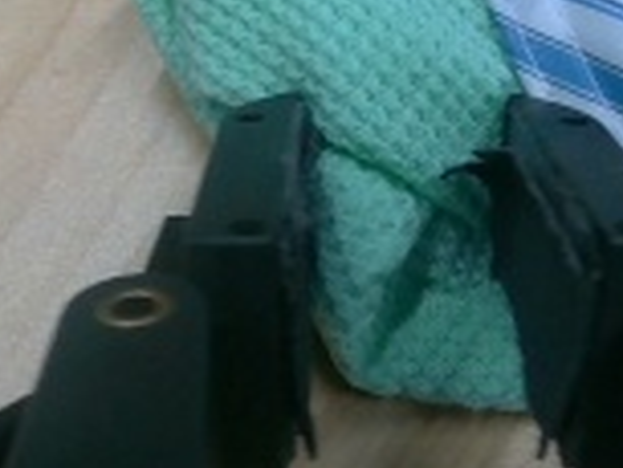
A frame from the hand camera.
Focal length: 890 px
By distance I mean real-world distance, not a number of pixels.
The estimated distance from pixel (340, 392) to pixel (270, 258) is 29 mm.
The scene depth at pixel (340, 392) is 97 mm.
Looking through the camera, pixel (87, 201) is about 115 mm away.
